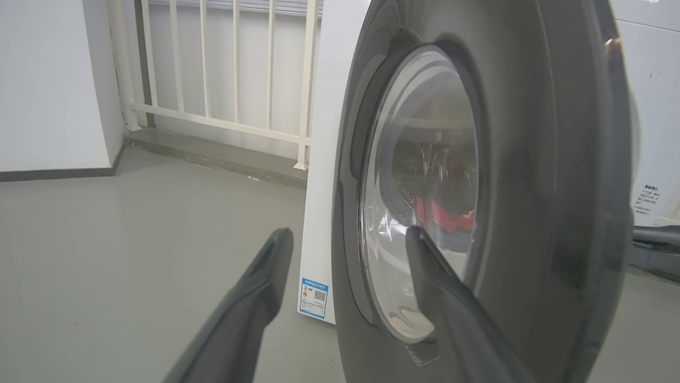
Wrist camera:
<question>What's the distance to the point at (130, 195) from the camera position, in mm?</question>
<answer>1294 mm</answer>
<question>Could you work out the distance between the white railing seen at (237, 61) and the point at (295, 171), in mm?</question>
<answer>631 mm</answer>
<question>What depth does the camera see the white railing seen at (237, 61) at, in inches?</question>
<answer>58.9 in</answer>
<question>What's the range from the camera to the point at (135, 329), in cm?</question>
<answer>64.7 cm</answer>
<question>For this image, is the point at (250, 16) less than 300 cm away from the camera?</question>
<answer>Yes</answer>
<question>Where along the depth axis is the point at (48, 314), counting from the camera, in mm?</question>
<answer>649 mm</answer>
